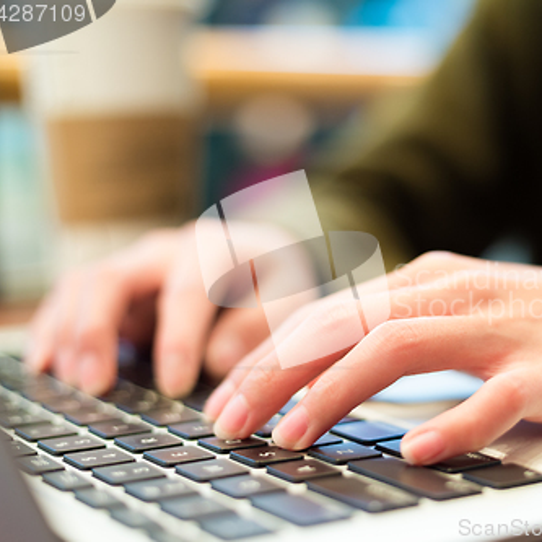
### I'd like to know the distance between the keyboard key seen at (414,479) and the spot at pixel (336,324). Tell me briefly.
4.8 cm

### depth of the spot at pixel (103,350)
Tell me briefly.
29.0 cm or so.

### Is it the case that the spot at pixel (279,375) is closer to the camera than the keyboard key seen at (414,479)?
No

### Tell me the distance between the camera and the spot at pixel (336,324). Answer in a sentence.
That's 23.4 cm.

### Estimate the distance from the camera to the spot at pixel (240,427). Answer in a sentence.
It's about 22.2 cm away.

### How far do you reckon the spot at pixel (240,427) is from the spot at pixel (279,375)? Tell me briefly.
About 1.4 cm, straight-line.

